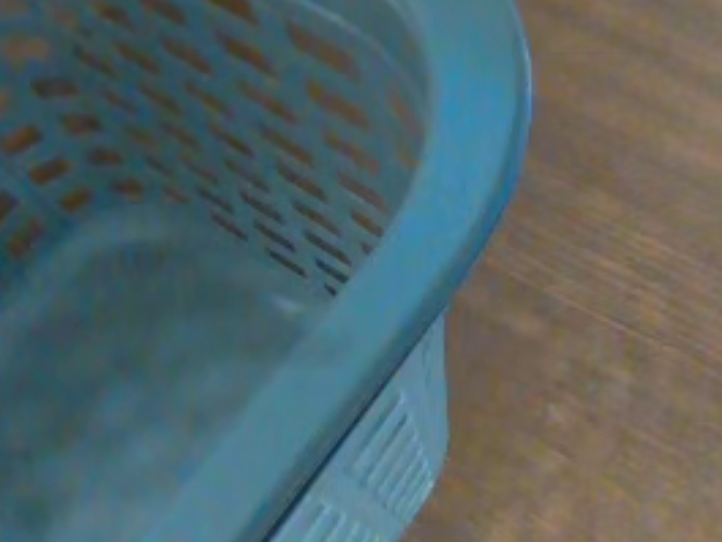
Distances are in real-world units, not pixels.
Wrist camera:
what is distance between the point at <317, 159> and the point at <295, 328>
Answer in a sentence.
Between the point at <317, 159> and the point at <295, 328>, the distance is 15.0 centimeters.

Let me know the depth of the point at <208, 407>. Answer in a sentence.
Relative to the camera, the point at <208, 407> sits at a depth of 43.8 centimeters.

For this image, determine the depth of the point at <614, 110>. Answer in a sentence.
From the lens, the point at <614, 110> is about 49.7 centimeters away.

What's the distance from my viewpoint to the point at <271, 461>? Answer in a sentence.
The point at <271, 461> sits 15.0 centimeters from the camera.

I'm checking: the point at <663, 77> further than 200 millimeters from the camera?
yes

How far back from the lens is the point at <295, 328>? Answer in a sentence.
Looking through the camera, the point at <295, 328> is about 44.2 centimeters away.

